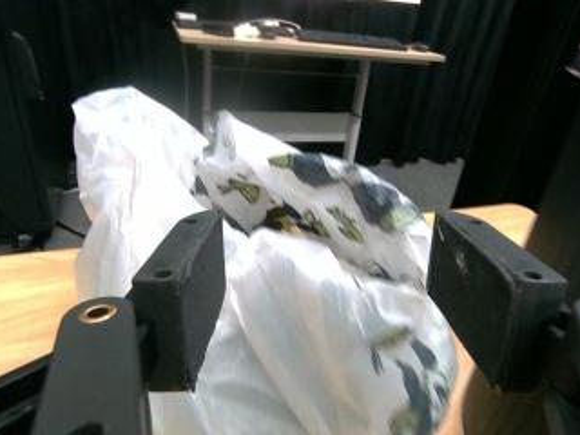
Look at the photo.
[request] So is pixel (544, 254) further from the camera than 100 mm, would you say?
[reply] Yep.
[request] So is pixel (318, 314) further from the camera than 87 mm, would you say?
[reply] Yep.
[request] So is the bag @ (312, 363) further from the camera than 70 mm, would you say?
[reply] Yep.
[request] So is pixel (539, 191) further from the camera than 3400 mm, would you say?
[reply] Nope.
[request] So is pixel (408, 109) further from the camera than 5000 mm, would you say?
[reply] Nope.
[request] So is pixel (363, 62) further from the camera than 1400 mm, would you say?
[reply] Yep.
